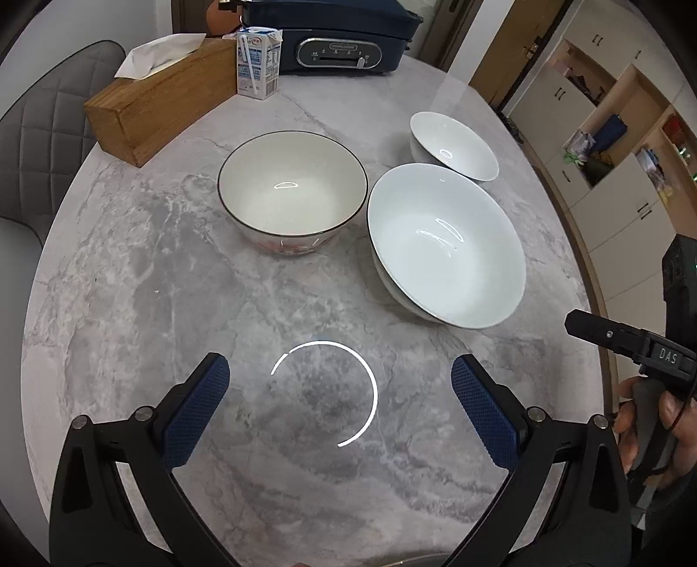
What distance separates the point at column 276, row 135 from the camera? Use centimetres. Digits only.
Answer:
22.8
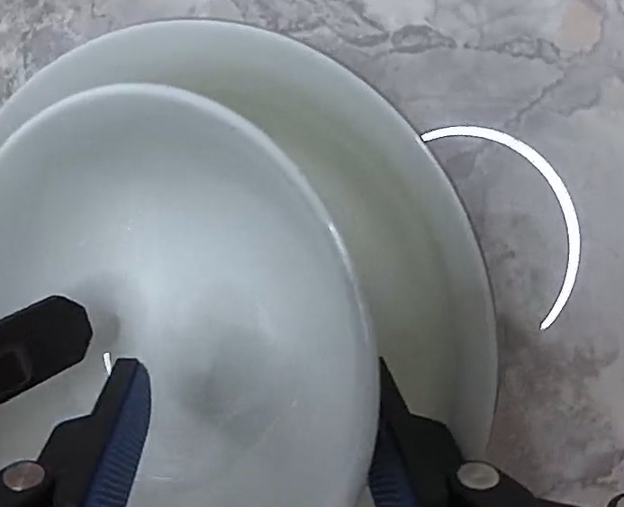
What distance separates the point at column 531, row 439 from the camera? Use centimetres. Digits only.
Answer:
14.7
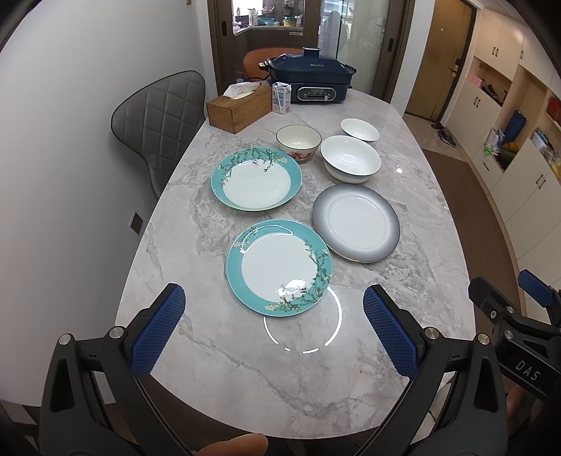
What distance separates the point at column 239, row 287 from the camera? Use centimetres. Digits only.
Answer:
36.5
